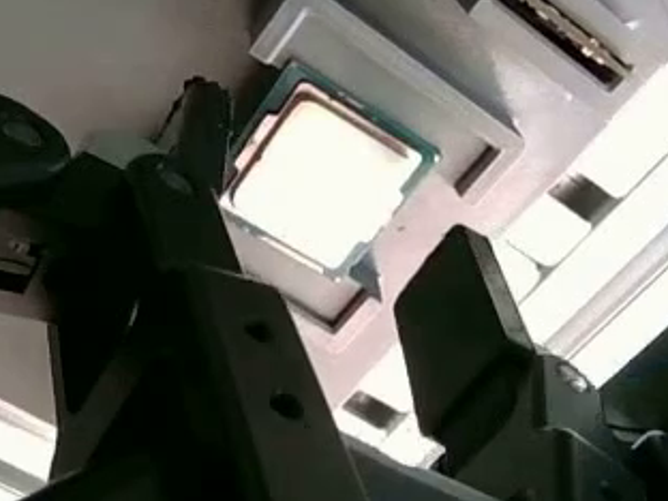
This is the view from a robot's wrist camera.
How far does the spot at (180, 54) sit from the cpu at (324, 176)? Roughly 3.9 cm
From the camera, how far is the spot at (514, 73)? Roughly 18.1 cm
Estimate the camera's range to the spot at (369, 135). Roughly 17.4 cm
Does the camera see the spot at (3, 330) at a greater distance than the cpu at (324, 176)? Yes
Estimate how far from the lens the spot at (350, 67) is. Roughly 16.8 cm
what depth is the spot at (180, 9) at Roughly 17.1 cm
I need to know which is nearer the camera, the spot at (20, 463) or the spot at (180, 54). The spot at (180, 54)
